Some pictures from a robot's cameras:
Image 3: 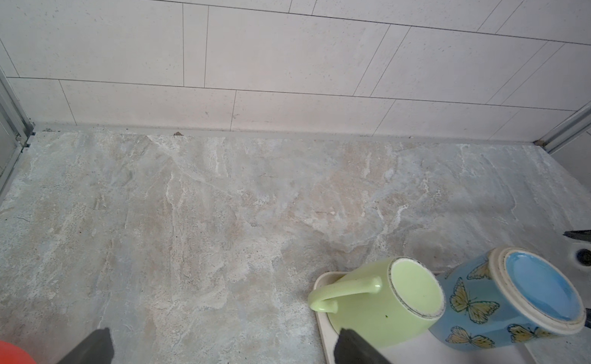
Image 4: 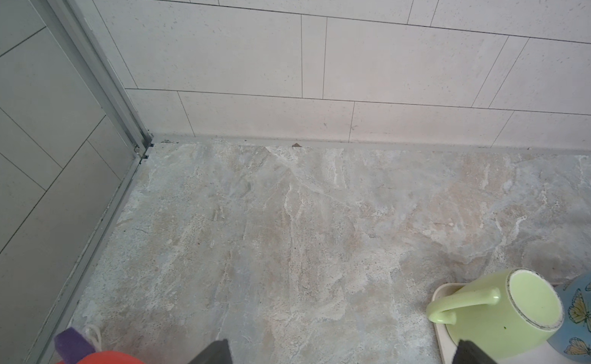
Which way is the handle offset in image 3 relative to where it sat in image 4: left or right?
left
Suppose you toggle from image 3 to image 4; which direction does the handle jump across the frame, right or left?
right
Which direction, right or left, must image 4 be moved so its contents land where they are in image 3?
left
